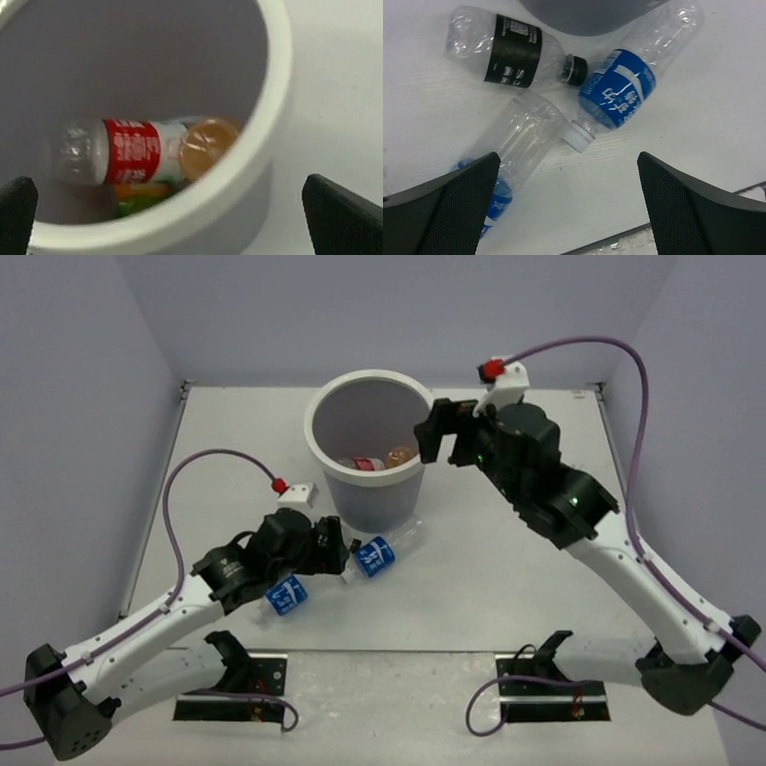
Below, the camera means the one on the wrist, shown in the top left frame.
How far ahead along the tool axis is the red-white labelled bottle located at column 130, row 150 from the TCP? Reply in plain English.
Ignoring sideways offset, the red-white labelled bottle located at column 130, row 150 is ahead of the fingertips along the tool axis by 6.7 inches.

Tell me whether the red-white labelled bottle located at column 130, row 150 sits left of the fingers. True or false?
true

